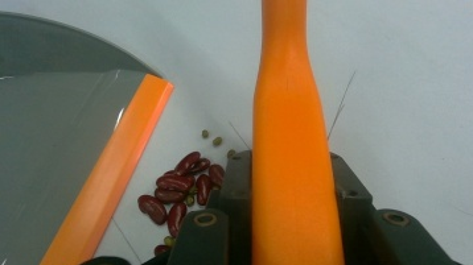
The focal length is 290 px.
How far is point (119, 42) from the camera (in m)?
0.187
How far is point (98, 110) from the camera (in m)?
0.164
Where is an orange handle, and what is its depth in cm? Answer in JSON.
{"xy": [297, 249], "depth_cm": 6.9}
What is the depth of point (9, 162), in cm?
14.7
